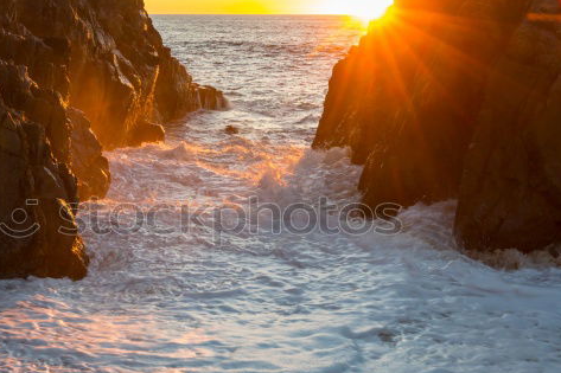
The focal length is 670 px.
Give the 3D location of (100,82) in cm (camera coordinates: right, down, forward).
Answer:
(-565, -326, 2072)

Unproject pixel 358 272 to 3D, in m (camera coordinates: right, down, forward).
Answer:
(1.21, 1.38, 10.81)

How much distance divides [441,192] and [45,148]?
7.70 metres

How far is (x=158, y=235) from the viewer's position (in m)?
12.3

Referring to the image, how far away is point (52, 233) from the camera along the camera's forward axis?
1005cm

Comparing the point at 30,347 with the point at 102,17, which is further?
the point at 102,17

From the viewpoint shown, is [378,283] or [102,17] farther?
[102,17]

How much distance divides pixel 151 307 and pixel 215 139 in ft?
52.0

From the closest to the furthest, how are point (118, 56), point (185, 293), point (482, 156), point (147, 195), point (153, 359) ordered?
point (153, 359) < point (185, 293) < point (482, 156) < point (147, 195) < point (118, 56)

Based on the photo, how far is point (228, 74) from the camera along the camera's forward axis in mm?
48691

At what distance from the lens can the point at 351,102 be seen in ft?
67.5

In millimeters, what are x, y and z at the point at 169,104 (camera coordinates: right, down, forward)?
(-4876, -3540, 29037)

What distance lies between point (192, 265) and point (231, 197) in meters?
5.14

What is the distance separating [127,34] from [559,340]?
71.5ft

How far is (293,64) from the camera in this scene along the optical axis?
5649 cm

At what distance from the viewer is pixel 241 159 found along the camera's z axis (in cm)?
2087

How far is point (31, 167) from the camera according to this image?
10.2m

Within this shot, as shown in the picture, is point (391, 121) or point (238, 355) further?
point (391, 121)

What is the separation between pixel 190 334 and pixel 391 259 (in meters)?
4.50

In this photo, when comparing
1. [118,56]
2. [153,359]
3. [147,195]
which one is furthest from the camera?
[118,56]

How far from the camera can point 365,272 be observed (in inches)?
425

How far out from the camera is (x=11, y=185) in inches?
387

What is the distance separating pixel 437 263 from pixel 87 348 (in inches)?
240
